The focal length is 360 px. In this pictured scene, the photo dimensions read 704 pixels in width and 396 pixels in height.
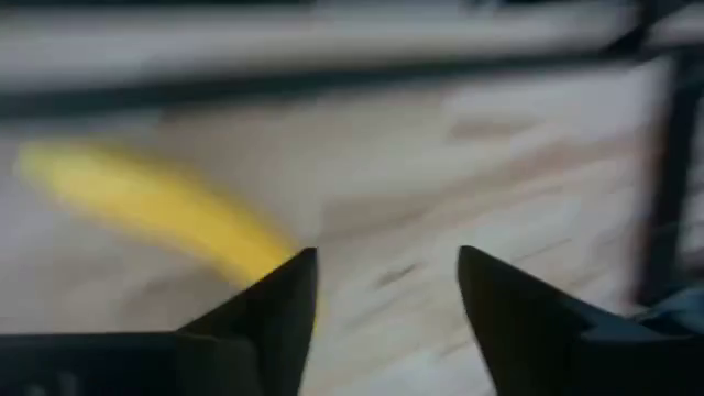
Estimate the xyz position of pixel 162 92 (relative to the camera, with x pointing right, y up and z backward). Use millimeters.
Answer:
(-98, 56, -180)

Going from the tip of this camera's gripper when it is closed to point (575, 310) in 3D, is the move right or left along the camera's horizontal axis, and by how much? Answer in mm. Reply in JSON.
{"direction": "right", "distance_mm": 31}

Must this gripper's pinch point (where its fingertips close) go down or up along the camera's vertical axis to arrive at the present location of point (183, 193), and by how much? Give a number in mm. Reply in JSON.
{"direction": "up", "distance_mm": 24}

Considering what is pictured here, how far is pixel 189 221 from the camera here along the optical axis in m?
0.186

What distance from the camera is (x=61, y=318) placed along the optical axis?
7.58 inches

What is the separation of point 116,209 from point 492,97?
0.872ft

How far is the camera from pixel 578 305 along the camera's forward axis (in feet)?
0.223

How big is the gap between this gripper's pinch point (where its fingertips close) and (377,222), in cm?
15.5

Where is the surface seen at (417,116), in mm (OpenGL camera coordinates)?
(45, 62, -257)

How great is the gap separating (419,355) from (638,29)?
1.141 ft

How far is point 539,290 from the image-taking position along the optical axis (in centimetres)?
7.5

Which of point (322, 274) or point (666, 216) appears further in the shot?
point (666, 216)

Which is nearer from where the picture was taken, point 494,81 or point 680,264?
point 494,81

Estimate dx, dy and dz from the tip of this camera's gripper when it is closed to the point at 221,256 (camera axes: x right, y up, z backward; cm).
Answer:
(-8.5, -1.2, -8.9)

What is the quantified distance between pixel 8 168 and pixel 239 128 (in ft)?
0.359

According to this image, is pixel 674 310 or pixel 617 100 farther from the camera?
pixel 674 310

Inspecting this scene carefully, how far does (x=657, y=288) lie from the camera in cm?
45.9

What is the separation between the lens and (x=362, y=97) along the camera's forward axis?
0.776ft

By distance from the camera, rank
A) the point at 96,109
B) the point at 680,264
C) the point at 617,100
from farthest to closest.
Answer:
the point at 680,264
the point at 617,100
the point at 96,109

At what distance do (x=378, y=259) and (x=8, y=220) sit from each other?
8.49 inches

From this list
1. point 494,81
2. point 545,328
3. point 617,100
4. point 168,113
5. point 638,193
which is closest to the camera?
point 545,328

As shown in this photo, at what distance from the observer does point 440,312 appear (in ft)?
1.025

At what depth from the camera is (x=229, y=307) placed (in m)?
0.068

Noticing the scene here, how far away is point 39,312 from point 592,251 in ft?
1.564

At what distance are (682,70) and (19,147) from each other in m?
0.567

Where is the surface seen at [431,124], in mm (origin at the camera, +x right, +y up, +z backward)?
(57, 57, -264)

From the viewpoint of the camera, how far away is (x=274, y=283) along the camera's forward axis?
3.14 inches
